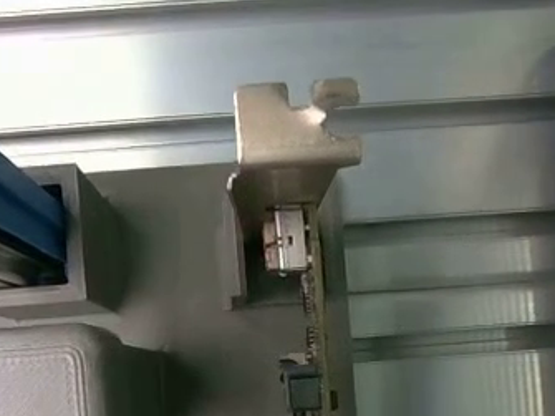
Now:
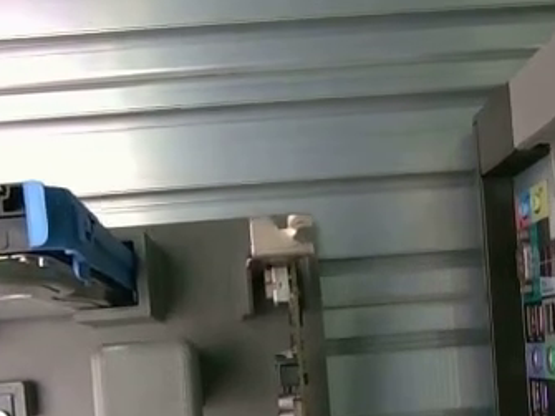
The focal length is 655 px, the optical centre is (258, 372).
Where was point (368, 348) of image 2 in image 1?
[412, 351]
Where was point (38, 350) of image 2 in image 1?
out of view
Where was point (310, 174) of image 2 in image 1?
hidden
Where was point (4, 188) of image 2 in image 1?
out of view
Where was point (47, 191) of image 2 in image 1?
out of view
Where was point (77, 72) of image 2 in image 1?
out of view
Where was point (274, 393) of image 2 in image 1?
out of view
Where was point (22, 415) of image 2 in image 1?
out of view
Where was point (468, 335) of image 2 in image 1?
out of view
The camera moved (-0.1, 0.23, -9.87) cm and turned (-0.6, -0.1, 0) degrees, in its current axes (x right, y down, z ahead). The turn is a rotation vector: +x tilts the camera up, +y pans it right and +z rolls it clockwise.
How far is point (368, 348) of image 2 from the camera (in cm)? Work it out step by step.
In image 1: (412, 351)
Lens distortion: small
Without the rotation = (412, 351) rotated by (0.6, 0.1, 0) degrees = (413, 344)
Parallax in x = 413 − 368 = 45 px
Pixels from centre = 413 − 258 = 155 px
Depth = (focal length × move right − pixels from centre × move ahead) / parallax = (655 × (-0.1) − 155 × (-9.87)) / 45 = (-65.5 − (-1529.85)) / 45 = 1464.35 / 45 = 32.5 cm
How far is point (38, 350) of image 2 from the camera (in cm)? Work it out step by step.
In image 1: out of view, so can't triangulate
Estimated depth ≈ 31.4 cm
